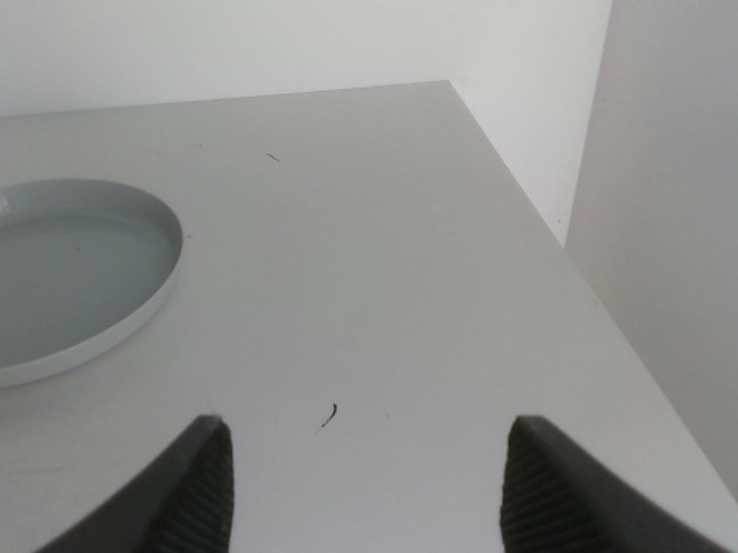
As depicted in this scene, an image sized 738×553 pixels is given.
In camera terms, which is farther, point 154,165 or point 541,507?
point 154,165

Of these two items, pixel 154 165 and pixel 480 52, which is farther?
pixel 480 52

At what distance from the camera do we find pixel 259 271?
16.32 inches

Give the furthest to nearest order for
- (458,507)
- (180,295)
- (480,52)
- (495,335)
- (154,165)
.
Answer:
(480,52), (154,165), (180,295), (495,335), (458,507)

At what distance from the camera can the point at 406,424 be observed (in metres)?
0.322

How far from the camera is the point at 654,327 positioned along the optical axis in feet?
2.077

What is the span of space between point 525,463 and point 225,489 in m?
0.046

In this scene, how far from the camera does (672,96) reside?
0.563m

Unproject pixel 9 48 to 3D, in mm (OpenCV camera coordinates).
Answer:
(-298, -190, 566)

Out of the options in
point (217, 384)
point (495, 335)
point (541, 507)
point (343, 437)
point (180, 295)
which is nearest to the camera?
point (541, 507)

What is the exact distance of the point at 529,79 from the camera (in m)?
0.653

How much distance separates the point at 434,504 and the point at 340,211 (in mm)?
230

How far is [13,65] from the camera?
57.2 cm

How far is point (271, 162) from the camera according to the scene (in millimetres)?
524

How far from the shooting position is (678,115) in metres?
0.561

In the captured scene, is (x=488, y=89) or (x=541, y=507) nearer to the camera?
(x=541, y=507)

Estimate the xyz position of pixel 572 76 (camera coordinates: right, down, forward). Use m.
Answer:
(0.188, -0.186, 0.658)

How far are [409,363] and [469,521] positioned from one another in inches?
3.59

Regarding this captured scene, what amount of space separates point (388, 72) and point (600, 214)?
0.250 m

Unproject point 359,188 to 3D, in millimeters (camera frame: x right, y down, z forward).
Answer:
(-7, -63, 491)

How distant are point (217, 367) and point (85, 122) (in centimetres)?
33.6

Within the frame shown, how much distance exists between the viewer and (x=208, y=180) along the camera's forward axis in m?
0.502

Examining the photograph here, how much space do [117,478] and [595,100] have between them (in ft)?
1.821
